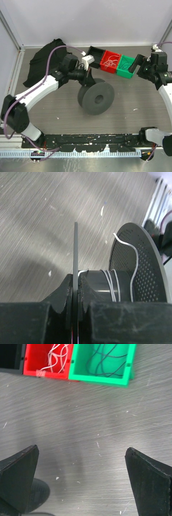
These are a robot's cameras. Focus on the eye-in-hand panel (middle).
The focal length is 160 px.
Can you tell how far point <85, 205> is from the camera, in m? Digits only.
0.414
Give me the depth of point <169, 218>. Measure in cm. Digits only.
63.5
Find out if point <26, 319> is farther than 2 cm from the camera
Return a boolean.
True
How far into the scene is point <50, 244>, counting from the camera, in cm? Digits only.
34.9
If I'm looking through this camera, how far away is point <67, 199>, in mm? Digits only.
385
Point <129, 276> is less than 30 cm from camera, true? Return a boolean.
True
